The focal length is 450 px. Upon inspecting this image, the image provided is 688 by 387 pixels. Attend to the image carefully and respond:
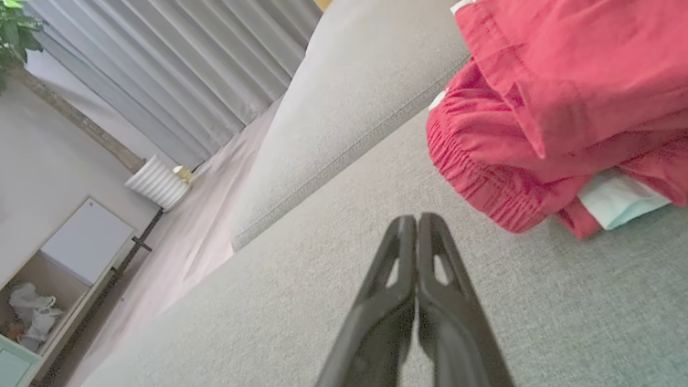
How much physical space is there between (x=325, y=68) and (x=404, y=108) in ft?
1.44

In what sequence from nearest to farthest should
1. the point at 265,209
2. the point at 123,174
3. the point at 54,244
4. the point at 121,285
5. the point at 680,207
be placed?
the point at 680,207
the point at 265,209
the point at 54,244
the point at 121,285
the point at 123,174

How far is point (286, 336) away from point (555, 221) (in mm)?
189

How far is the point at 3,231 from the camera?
279.2 cm

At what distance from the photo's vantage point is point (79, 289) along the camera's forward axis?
8.663 ft

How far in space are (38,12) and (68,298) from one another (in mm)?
2426

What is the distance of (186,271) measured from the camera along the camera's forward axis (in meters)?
2.15

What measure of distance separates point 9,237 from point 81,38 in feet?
6.03

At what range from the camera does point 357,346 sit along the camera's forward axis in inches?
2.80

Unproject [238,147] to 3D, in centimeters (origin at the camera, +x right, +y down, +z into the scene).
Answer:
(-80.2, -35.6, 363.7)

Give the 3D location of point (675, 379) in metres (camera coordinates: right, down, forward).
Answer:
(0.105, 0.060, 0.128)

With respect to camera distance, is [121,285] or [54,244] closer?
[54,244]

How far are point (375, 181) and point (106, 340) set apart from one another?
2.32 m

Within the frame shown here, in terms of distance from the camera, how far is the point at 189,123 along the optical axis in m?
4.18

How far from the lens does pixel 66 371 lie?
2.43 m

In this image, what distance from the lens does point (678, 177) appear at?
0.15 m

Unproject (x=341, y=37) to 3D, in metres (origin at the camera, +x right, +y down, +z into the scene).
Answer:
(-0.005, -0.405, 1.183)

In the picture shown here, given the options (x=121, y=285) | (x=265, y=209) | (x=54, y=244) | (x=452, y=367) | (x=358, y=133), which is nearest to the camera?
(x=452, y=367)

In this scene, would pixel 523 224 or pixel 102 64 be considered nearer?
pixel 523 224

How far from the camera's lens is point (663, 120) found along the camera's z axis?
0.14 m

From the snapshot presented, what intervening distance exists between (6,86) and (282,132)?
3.37 meters

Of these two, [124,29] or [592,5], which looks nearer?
[592,5]

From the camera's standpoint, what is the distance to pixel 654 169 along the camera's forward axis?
153 mm
